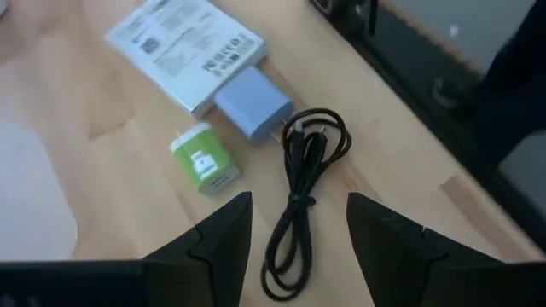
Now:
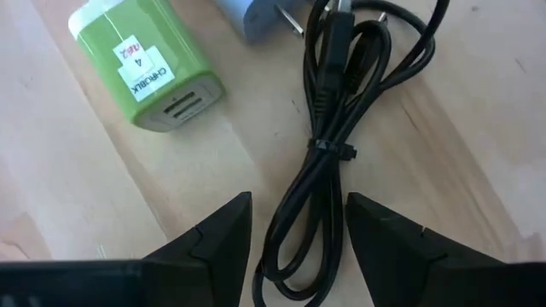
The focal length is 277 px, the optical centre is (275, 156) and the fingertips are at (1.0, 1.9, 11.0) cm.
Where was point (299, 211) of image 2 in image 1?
[285, 232]
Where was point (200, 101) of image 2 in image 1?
[227, 178]
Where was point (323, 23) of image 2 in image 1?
[290, 136]
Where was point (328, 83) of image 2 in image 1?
[295, 165]
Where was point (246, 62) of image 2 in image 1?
[253, 156]
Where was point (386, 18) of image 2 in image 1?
[326, 128]
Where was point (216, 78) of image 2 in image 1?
[236, 167]
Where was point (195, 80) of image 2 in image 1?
[226, 169]
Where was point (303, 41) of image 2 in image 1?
[281, 146]
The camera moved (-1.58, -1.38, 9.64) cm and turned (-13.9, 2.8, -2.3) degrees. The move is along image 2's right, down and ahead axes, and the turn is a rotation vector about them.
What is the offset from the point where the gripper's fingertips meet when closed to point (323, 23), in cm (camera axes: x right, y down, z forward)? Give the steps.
Match in image 1: (290, 136)
Lens distortion: small
Corrected for the turn = (290, 136) rotated by (13.9, -2.8, 2.3) degrees = (279, 66)
Shift in x = 279 − 323 = -44 px
Pixels from centre = 279 − 275 = 4 px
Depth = (focal length × move right − pixels from centre × move ahead) / shift = (277 × (-1.58) − 4 × 9.64) / (-44) = (-437.66 − 38.56) / (-44) = -476.22 / (-44) = 10.8 cm
Right of the camera = (x − centre x) × depth / focal length = (323 − 275) × 10.8 / 277 = 1.9 cm
Down from the camera = (y − centre y) × depth / focal length = (23 − 156) × 10.8 / 277 = -5.2 cm
From the fingertips = (right, down, depth) − fingertips = (1.9, -5.2, 10.8) − (1.0, 1.9, 11.0) = (0.9, -7.1, -0.2) cm
Between the fingers? no
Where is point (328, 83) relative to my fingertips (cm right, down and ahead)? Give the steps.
Match in image 1: (295, 165)
Lens distortion: small
Corrected for the turn = (295, 165) rotated by (13.9, -2.8, 2.3) degrees = (283, 98)
Shift in x = 283 − 328 = -45 px
Pixels from centre = 283 − 275 = 8 px
Depth = (focal length × move right − pixels from centre × move ahead) / shift = (277 × (-1.58) − 8 × 9.64) / (-45) = (-437.66 − 77.12) / (-45) = -514.78 / (-45) = 11.4 cm
Right of the camera = (x − centre x) × depth / focal length = (328 − 275) × 11.4 / 277 = 2.2 cm
Down from the camera = (y − centre y) × depth / focal length = (83 − 156) × 11.4 / 277 = -3.0 cm
From the fingertips = (right, down, depth) − fingertips = (2.2, -3.0, 11.4) − (1.0, 1.9, 11.0) = (1.2, -4.9, 0.4) cm
Between the fingers? no
